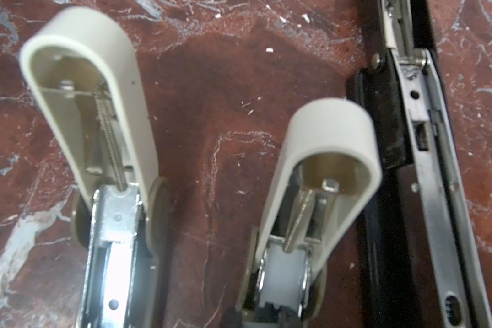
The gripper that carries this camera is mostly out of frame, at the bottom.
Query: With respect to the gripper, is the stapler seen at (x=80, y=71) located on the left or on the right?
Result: left
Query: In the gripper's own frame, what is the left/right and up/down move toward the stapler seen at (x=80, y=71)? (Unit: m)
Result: left by 0.041 meters, up by 0.069 meters
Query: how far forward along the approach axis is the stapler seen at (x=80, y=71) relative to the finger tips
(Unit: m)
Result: 0.013 meters
